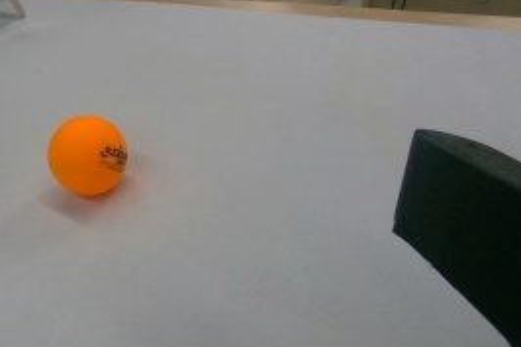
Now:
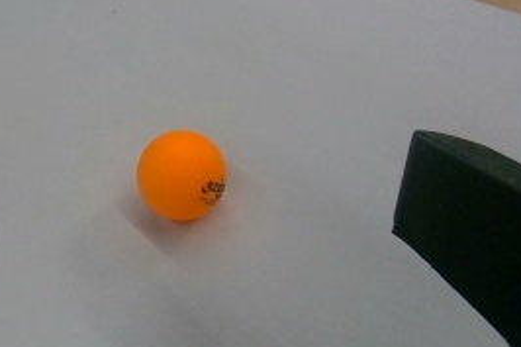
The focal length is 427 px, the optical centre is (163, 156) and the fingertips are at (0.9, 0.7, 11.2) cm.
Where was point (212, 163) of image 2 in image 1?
[110, 134]
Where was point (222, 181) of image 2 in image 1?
[120, 148]
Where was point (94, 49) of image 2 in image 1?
[19, 99]
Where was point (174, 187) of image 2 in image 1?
[77, 157]
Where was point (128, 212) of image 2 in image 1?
[48, 201]
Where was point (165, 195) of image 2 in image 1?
[71, 169]
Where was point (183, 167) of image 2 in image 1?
[82, 139]
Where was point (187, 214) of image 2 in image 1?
[95, 185]
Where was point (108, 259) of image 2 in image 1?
[30, 239]
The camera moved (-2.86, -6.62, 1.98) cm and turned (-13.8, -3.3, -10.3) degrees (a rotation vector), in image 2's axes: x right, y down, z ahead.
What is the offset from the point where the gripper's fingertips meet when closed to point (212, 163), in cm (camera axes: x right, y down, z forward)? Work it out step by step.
Match in image 1: (110, 134)
Lens distortion: small
With the camera's turn undone = (110, 134) rotated by (13.8, 3.3, 10.3) degrees = (147, 21)
Shift in y = 21 - 163 = -142 px
Pixels from centre = 21 - 156 = -135 px
Depth = (focal length * move down - pixels from centre * move ahead) / shift = (427 * (-6.62) - (-135) * 1.98) / (-142) = (-2826.74 - (-267.3)) / (-142) = -2559.44 / (-142) = 18.0 cm
Right of the camera = (x - centre x) * depth / focal length = (212 - 163) * 18.0 / 427 = 2.1 cm
Down from the camera = (y - centre y) * depth / focal length = (163 - 156) * 18.0 / 427 = 0.3 cm
From the fingertips = (right, down, depth) - fingertips = (2.1, 0.3, 18.0) - (0.9, 0.7, 11.2) = (1.2, -0.4, 6.8) cm
Between the fingers? no
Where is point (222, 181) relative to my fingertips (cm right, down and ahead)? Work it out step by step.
Match in image 1: (120, 148)
Lens distortion: small
With the camera's turn undone = (120, 148) rotated by (13.8, 3.3, 10.3) degrees = (155, 38)
Shift in y = 38 - 181 = -143 px
Pixels from centre = 38 - 156 = -118 px
Depth = (focal length * move down - pixels from centre * move ahead) / shift = (427 * (-6.62) - (-118) * 1.98) / (-143) = (-2826.74 - (-233.64)) / (-143) = -2593.1 / (-143) = 18.1 cm
Right of the camera = (x - centre x) * depth / focal length = (222 - 163) * 18.1 / 427 = 2.5 cm
Down from the camera = (y - centre y) * depth / focal length = (181 - 156) * 18.1 / 427 = 1.1 cm
From the fingertips = (right, down, depth) - fingertips = (2.5, 1.1, 18.1) - (0.9, 0.7, 11.2) = (1.6, 0.4, 6.9) cm
Between the fingers? no
